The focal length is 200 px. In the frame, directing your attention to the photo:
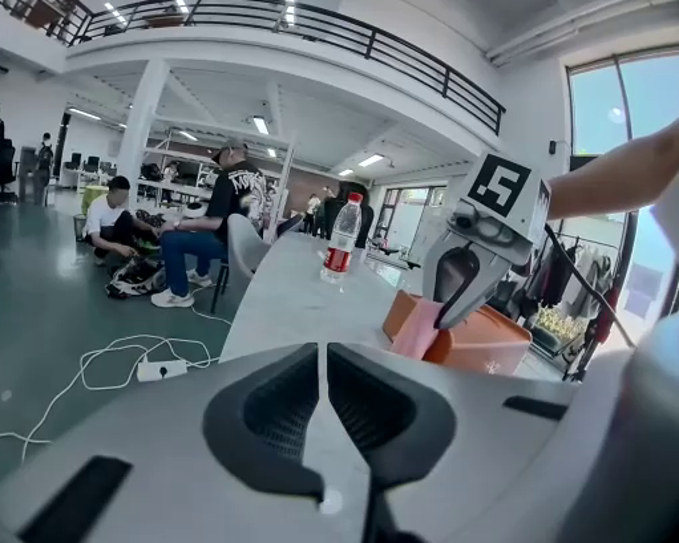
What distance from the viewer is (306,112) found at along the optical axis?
2.852 m

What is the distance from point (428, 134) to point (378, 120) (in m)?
0.886

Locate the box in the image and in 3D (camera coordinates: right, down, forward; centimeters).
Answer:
(492, 340), at (22.7, 10.7, 26.2)

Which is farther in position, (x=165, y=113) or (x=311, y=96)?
(x=165, y=113)

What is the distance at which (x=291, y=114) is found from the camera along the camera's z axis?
3.013 m

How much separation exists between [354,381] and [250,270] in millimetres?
637

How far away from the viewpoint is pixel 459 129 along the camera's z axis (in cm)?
226.4

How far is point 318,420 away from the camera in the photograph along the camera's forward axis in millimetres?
165

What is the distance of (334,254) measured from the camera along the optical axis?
1.568 ft

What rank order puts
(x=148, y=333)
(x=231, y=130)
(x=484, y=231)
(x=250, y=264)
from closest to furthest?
(x=484, y=231) → (x=250, y=264) → (x=148, y=333) → (x=231, y=130)

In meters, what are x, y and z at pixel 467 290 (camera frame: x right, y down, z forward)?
(0.138, 0.022, 0.203)

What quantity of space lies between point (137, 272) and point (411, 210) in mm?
5035

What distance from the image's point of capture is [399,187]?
4.738m

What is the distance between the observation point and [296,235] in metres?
0.999

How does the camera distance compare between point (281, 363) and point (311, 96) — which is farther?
point (311, 96)

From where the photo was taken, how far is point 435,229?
138.76 inches

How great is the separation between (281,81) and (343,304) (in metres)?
2.836

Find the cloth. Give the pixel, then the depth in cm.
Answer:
[415,328], 21.4 cm

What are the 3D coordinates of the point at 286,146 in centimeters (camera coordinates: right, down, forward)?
(-63.9, -153.7, 212.8)
